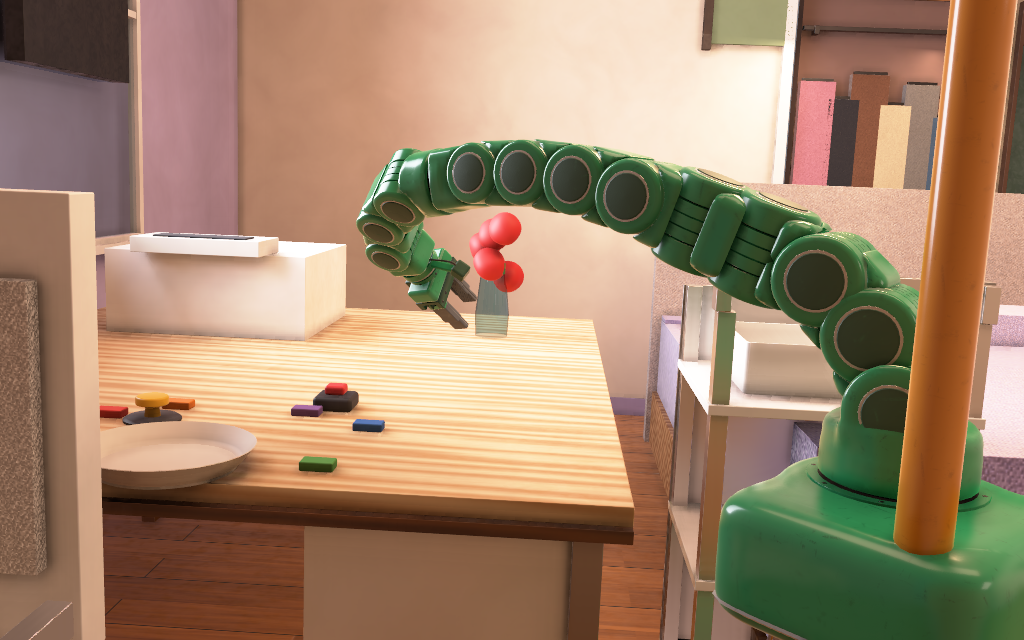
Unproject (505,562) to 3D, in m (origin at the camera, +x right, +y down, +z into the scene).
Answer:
(-0.010, 0.357, 1.397)

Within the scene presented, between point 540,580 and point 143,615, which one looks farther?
point 143,615

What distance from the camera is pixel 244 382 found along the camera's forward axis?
1.979 meters

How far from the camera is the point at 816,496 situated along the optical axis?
3.289ft

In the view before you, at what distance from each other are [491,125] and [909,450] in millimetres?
3987

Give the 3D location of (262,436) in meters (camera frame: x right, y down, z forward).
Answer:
(-0.419, 0.196, 1.592)

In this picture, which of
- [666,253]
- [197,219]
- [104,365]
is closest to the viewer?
[666,253]

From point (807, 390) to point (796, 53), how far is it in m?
3.533

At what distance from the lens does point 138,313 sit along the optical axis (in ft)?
8.149

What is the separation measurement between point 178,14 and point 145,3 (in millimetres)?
319

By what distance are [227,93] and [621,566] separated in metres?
3.006

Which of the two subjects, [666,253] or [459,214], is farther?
[459,214]

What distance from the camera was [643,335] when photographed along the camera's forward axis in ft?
15.727

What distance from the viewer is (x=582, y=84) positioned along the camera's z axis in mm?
4624

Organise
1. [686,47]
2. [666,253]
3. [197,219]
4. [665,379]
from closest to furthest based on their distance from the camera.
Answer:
[666,253] → [665,379] → [197,219] → [686,47]

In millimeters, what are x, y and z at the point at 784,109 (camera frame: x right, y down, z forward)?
(1310, -1012, 4555)

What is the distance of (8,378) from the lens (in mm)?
1084

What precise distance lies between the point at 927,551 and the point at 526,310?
13.001 feet

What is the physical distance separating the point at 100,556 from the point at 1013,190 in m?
4.544

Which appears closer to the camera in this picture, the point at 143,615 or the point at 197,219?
the point at 143,615

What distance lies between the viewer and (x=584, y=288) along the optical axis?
477.3 cm

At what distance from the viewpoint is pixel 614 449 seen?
160.2 cm

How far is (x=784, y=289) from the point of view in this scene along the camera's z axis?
1.042m
